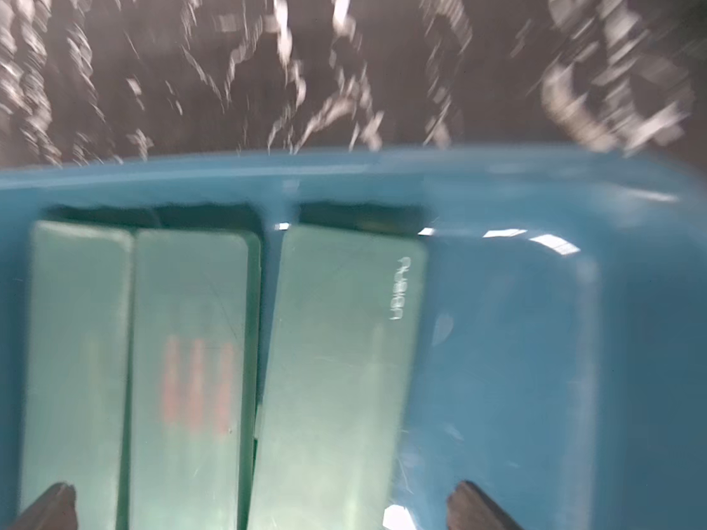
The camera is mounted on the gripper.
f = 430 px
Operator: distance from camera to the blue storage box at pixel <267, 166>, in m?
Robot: 0.170 m
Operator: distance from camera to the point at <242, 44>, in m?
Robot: 0.244 m
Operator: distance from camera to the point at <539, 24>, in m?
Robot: 0.234 m
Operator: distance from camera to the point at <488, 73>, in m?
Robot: 0.236 m
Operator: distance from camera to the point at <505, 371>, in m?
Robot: 0.232 m
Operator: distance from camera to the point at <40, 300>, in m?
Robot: 0.220 m
